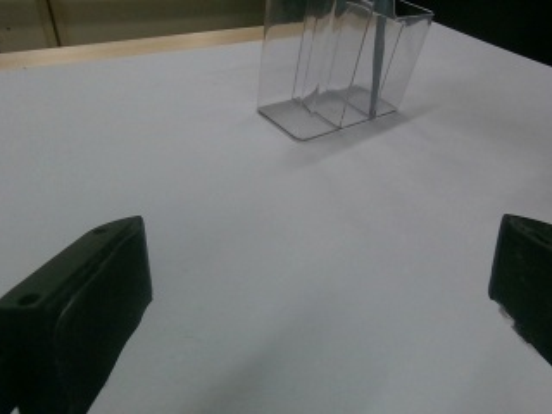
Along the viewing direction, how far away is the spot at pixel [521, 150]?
0.321 m

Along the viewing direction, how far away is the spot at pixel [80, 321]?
0.061 m

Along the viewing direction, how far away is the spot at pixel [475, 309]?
0.186 m

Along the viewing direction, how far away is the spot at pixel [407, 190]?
0.254 m

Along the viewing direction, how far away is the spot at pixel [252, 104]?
0.318 m

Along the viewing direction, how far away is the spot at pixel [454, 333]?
0.174 m

